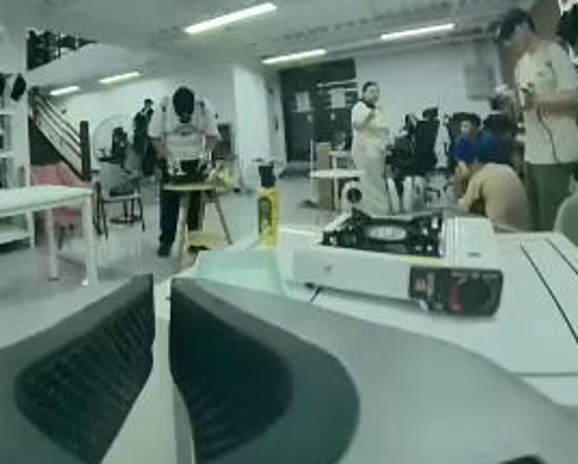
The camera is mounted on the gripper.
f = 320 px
Could you tell me how far apart pixel <54, 18> and pixel <305, 1> really are? -> 11 feet.
how far is pixel <309, 234> from pixel <134, 190> in real life -> 11 feet.
Order pixel <309, 234> and pixel <335, 70> by distance to the camera: which is closest? -> Pixel <309, 234>.
Please compute the straight-line distance between pixel <335, 70> and pixel <425, 115>. -> 5 feet.
Pick the farther one: pixel <305, 1> or pixel <152, 42>. -> Pixel <152, 42>.
How far is pixel <54, 18> from me, looking through this camera? -> 9 feet.
Less than 6 feet between the lens and pixel <134, 190>? Return a boolean. -> False
does pixel <425, 115> sit further than 10 feet away from the lens
Return a boolean. -> True
